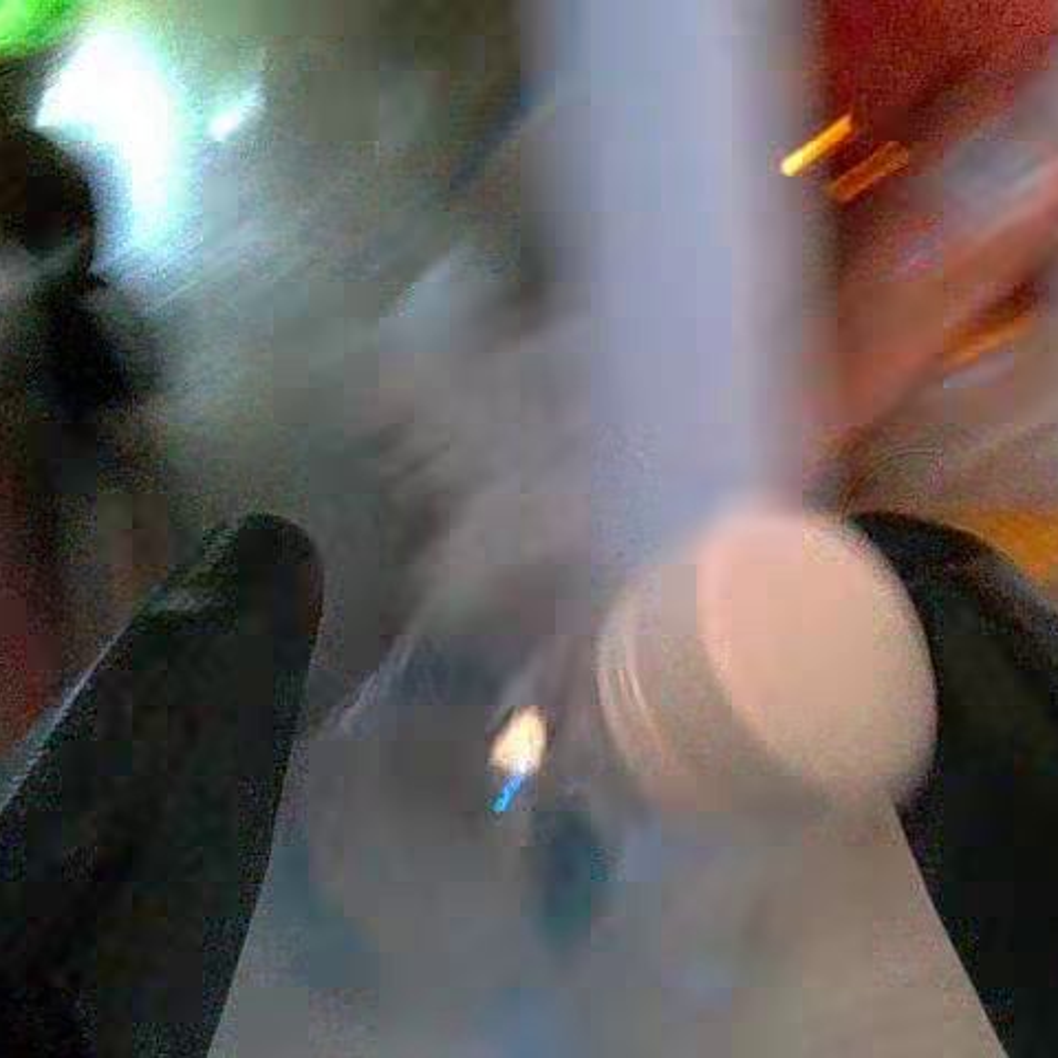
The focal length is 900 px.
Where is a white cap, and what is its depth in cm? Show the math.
Location: (763, 662)
Edge pixels: (598, 662), (926, 651)
Size in the image = √((926 - 598)² + (662 - 651)²) = 328 px
Physical size ≈ 2.9 cm
Distance = focal length × physical size / size in the image = 900 × 2.9 / 328 = 8.0 cm
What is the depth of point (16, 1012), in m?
0.054
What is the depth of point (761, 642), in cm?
7.3
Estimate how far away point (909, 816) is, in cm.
8.8
